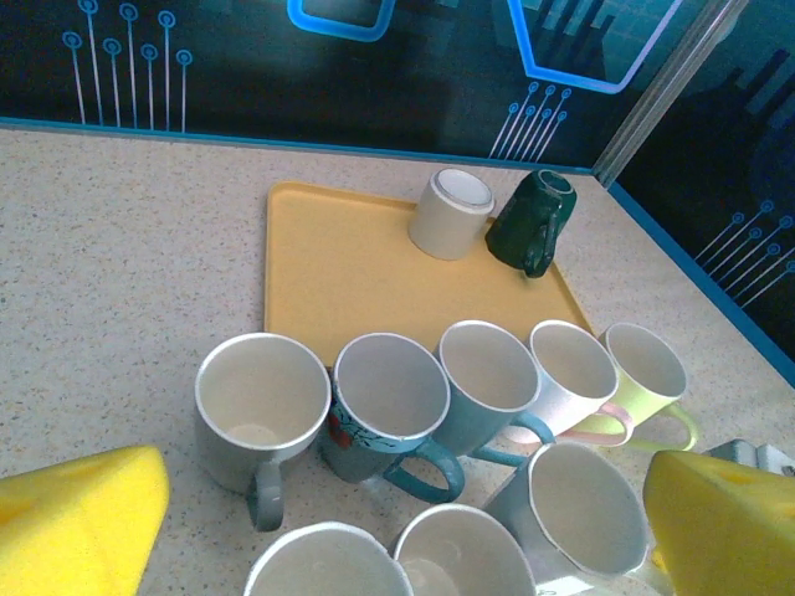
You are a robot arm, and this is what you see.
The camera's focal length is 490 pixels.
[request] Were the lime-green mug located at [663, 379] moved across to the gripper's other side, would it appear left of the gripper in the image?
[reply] Yes
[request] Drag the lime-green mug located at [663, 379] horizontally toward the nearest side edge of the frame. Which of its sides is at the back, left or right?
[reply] Left
